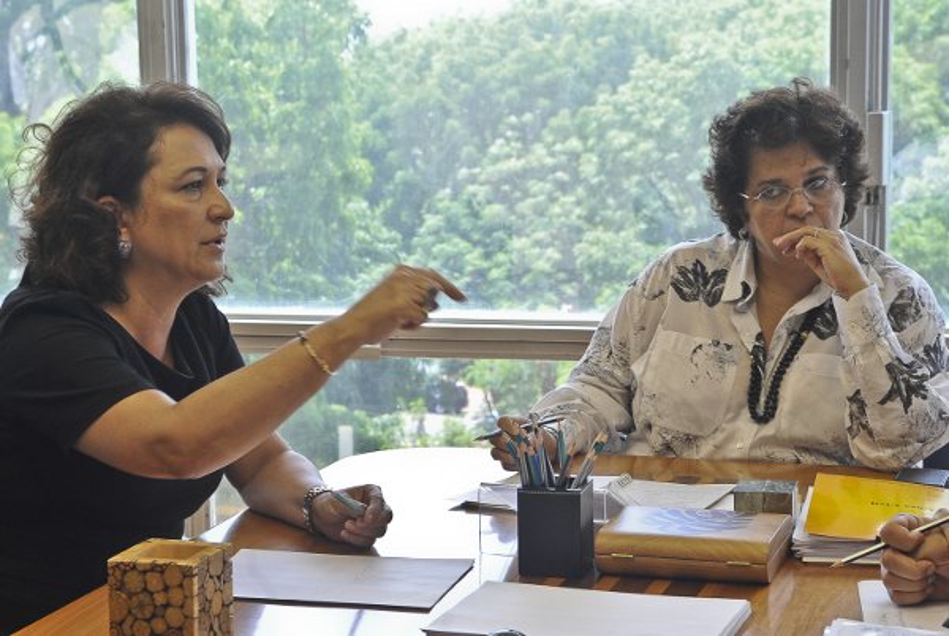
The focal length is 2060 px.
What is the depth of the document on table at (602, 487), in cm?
254.1
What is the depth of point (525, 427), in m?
2.893
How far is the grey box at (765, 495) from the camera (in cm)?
238.6
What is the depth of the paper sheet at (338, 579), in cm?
222.6
